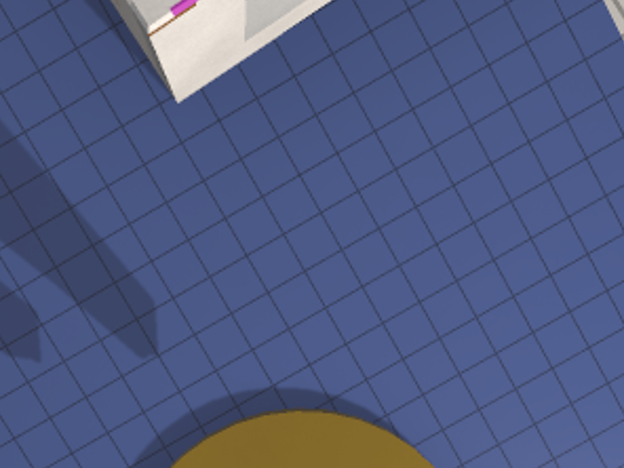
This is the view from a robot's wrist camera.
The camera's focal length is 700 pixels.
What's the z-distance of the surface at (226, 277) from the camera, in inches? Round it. Maybe 7 inches.
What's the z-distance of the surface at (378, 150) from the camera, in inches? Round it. Maybe 7 inches.
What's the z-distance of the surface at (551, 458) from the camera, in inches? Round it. Maybe 8 inches.
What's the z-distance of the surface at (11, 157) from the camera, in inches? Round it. Maybe 7 inches.
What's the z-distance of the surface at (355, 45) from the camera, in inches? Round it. Maybe 7 inches.
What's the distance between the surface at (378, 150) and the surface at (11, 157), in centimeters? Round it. They're about 10 centimeters apart.
